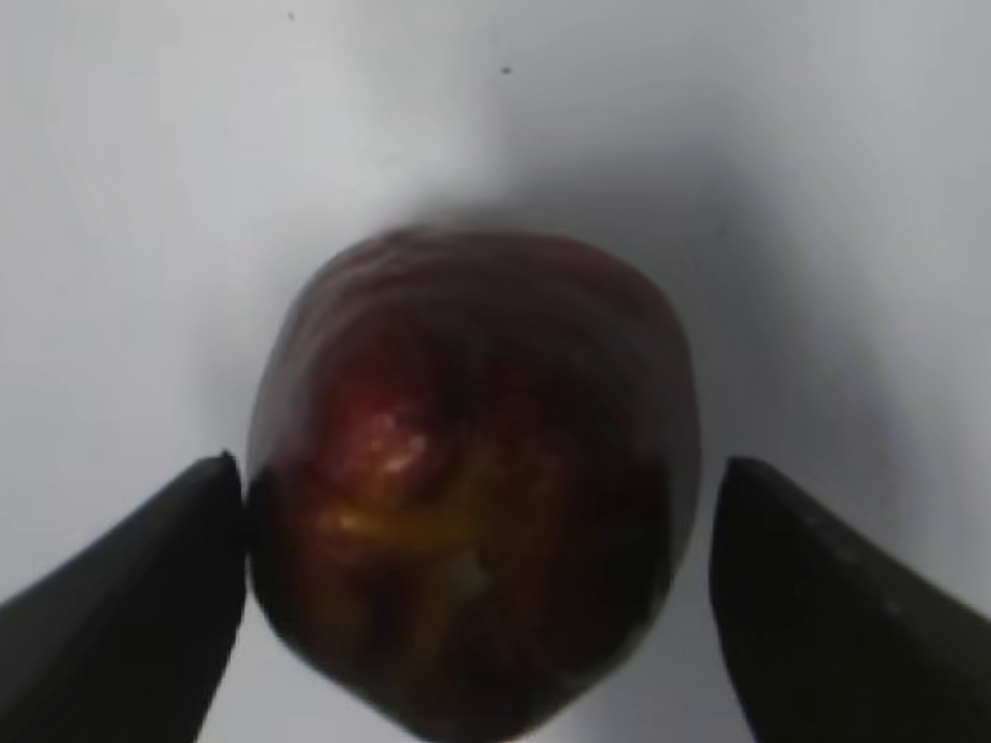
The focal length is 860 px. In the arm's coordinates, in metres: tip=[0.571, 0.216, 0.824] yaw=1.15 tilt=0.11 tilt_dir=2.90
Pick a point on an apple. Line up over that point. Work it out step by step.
Apple: at (474, 469)
Where the gripper would land: (476, 529)
Gap right in the picture ≈ 0.000 m
Gap up in the picture ≈ 0.021 m
Picture right, in the arm's axes = (cos(yaw), sin(yaw)) = (cos(1.15), sin(1.15)) = (0.408, 0.913)
Picture up, in the arm's axes = (-sin(yaw), cos(yaw)) = (-0.913, 0.408)
Move = gap right × picture right + gap up × picture up = 0.000 × (0.408, 0.913) + 0.021 × (-0.913, 0.408) = (-0.019, 0.009) m
Goal = tip + move = (0.571, 0.216) + (-0.019, 0.009) = (0.552, 0.225) m
Distance to move = √((-0.019)² + 0.009²) = 0.021 m
Lined up already (within 0.02 m)? 0.021 ≥ 0.02, so no
